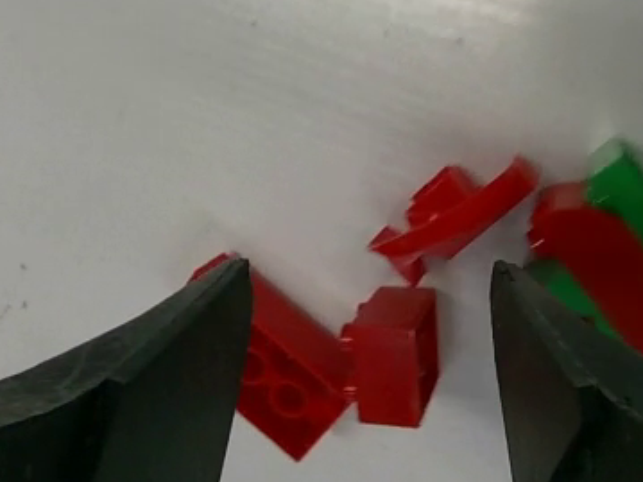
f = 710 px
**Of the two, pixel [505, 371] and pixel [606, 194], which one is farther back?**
Pixel [606, 194].

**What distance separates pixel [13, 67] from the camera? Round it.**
10 inches.

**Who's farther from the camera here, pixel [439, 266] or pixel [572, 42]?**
Pixel [439, 266].

